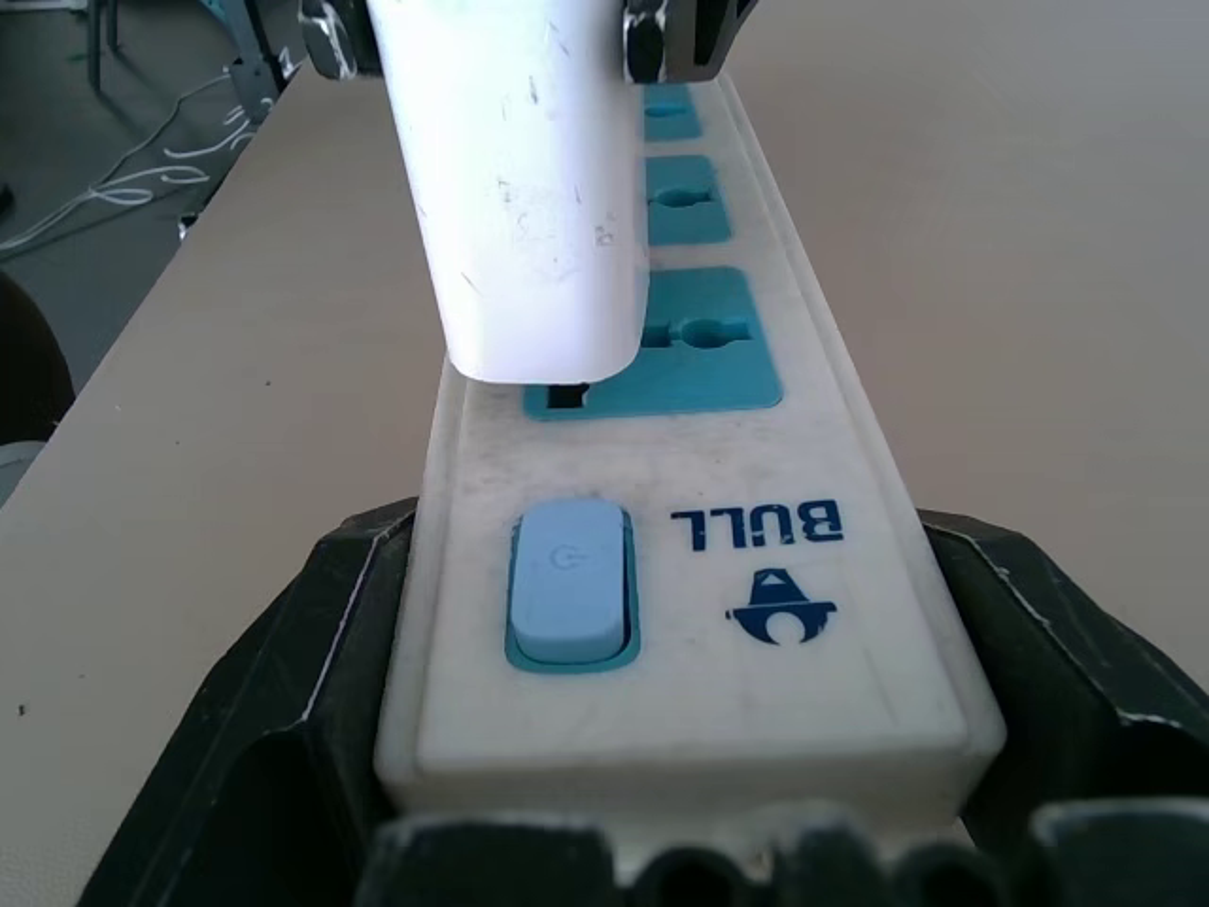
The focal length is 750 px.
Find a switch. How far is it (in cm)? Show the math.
Location: (569, 567)
Edges: (567, 499), (567, 664)
Span in the image = 664 - 499 = 165 px
Physical span ≈ 1.7 cm
Depth = focal length * physical span / span in the image = 750 * 1.7 / 165 = 7.7 cm
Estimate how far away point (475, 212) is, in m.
0.074
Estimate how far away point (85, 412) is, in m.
0.185
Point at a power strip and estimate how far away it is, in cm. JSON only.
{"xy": [803, 666], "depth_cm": 6.9}
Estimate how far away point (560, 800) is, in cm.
6.6
